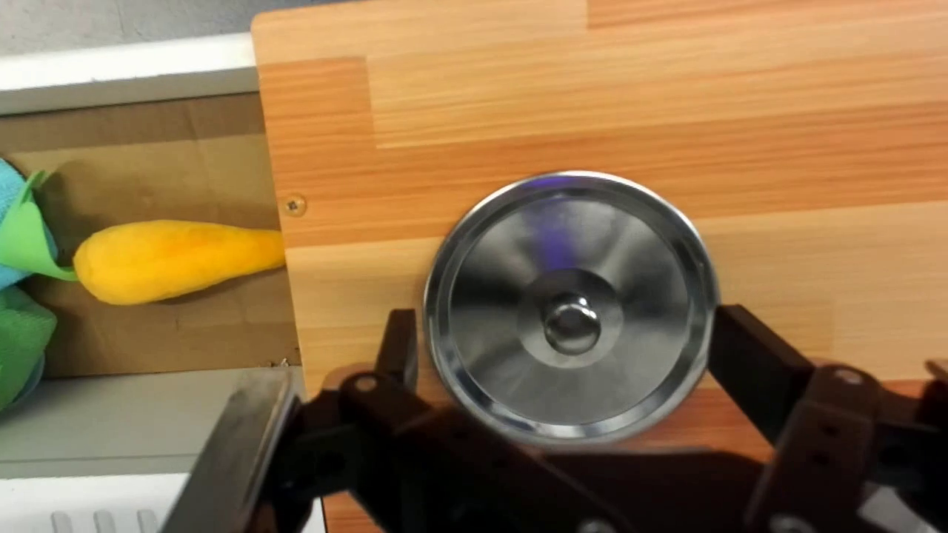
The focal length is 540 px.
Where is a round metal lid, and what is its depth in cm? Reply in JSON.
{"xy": [571, 291], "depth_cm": 18.5}
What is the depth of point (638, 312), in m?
0.18
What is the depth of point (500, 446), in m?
0.09
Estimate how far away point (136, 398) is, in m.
0.28
